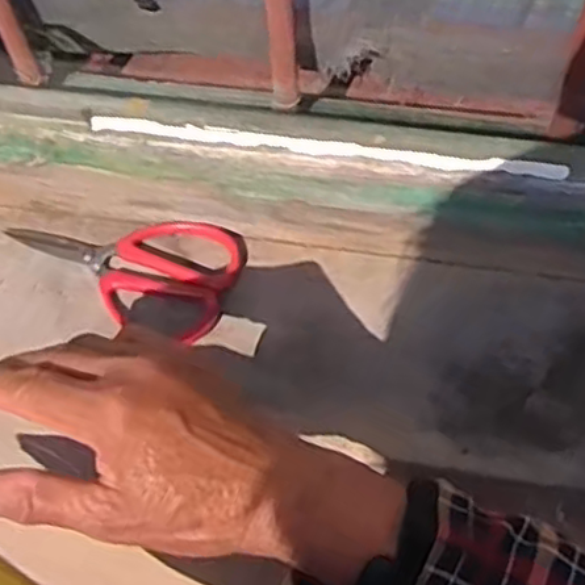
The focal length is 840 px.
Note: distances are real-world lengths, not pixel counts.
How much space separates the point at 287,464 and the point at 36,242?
26.8 centimetres

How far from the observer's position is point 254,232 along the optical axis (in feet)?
1.662

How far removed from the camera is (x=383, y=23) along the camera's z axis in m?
0.440

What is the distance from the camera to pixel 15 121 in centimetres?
47.1

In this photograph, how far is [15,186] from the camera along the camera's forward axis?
52.0 centimetres

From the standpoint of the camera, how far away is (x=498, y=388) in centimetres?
45.2

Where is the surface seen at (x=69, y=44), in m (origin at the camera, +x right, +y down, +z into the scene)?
(-0.146, -0.162, 0.556)

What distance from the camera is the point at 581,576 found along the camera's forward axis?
31.6cm

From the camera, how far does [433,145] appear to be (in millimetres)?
431

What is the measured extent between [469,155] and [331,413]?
15.4 centimetres

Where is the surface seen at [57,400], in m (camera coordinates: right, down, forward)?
(-0.090, 0.041, 0.319)

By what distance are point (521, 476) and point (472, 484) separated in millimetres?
26

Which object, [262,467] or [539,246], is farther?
[539,246]

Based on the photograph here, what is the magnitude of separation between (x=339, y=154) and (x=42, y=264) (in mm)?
197

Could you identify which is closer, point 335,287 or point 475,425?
point 475,425

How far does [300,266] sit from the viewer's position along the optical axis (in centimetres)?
49.9

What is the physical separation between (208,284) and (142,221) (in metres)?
0.068

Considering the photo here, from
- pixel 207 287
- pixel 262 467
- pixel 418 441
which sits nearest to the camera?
pixel 262 467

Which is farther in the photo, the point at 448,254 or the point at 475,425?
the point at 448,254

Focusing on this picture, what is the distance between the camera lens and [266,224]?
1.642 ft

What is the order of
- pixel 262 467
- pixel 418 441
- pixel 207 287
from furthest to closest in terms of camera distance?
pixel 207 287
pixel 418 441
pixel 262 467

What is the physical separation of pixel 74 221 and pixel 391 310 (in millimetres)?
205

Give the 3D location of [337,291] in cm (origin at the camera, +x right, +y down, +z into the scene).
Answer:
(2.6, -0.1, 48.9)
